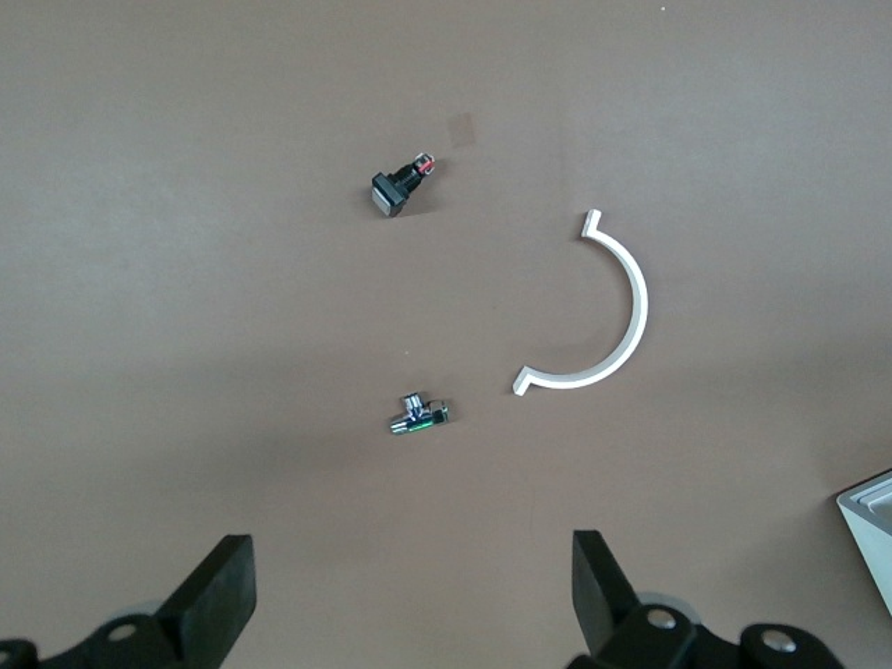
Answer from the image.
How far am I from the white C-shaped strip, measured at the fingertips (cm)? Tell me briefly.
Answer:
39 centimeters away.
